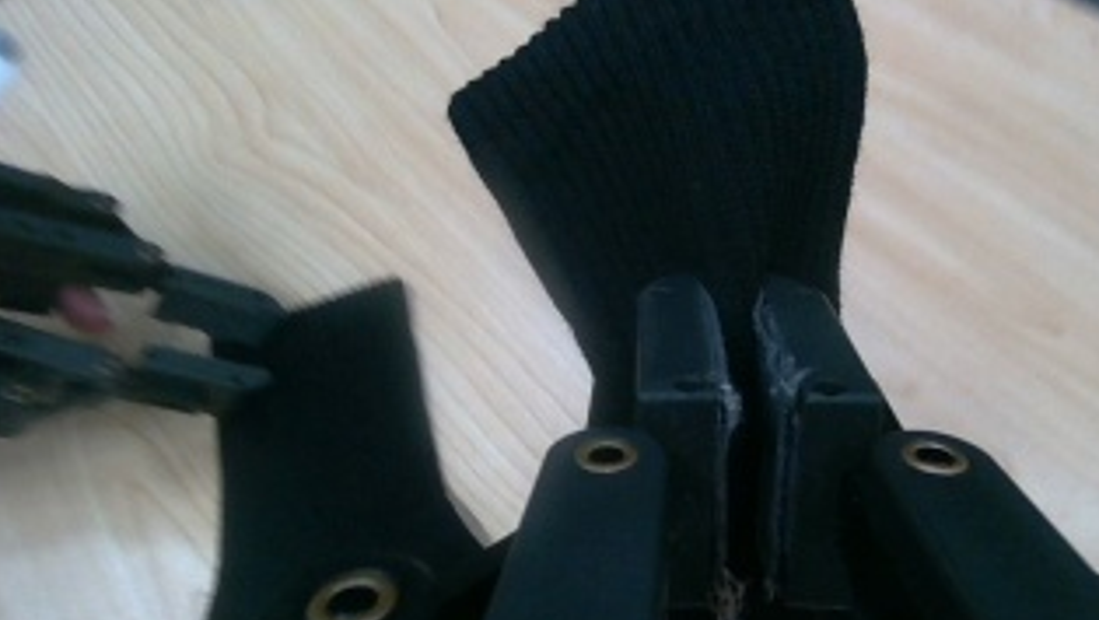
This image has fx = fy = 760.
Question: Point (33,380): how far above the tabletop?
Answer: about 2 inches

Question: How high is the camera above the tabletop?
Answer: about 10 inches

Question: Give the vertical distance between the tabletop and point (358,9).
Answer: about 0 inches

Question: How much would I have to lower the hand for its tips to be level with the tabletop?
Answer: about 6 inches

